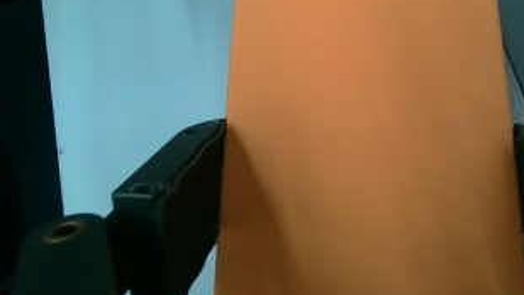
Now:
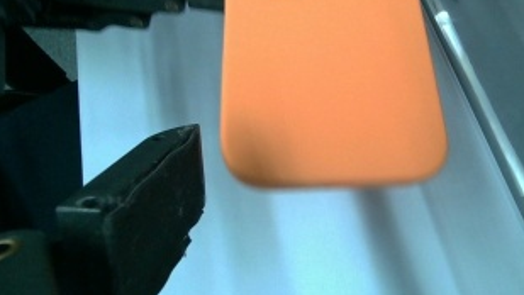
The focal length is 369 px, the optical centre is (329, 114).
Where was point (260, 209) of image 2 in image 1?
hidden
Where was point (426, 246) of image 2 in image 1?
hidden
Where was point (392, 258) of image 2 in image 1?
hidden
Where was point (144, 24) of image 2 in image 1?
moved
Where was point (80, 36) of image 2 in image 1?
out of view
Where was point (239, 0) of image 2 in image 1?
moved
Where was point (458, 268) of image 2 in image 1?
hidden
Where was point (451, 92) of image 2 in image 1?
out of view
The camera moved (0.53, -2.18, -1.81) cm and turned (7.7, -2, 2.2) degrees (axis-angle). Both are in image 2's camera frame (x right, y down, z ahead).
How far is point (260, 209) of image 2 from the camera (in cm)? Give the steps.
In image 1: hidden, so can't triangulate
Depth by eye ≈ 18.9 cm
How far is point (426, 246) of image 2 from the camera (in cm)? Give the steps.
In image 1: hidden, so can't triangulate
Depth by eye ≈ 17.4 cm
